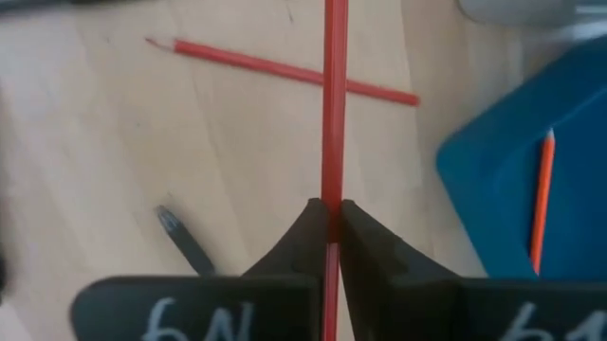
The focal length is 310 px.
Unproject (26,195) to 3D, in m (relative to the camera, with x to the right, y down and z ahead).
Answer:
(-0.158, 0.015, 0.173)

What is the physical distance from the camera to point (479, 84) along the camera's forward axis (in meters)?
0.23

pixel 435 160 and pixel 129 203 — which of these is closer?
pixel 129 203

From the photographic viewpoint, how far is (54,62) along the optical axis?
6.39 inches

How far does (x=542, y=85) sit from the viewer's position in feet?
0.70

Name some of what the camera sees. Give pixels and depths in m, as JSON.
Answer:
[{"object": "pen", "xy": [185, 241], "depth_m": 0.192}]

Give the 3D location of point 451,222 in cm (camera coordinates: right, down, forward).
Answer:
(12.1, 4.3, 24.9)

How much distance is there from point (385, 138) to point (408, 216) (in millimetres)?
65

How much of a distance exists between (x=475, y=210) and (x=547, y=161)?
9.9 centimetres

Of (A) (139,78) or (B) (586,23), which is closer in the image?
(A) (139,78)

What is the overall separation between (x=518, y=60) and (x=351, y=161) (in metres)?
0.15

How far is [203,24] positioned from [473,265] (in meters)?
0.28

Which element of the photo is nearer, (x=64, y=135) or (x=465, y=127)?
(x=64, y=135)

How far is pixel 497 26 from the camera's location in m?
0.22

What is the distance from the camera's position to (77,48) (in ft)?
0.54

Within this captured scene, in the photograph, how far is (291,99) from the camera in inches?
7.75

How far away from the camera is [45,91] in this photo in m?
0.16

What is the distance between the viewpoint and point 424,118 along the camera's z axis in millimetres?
223
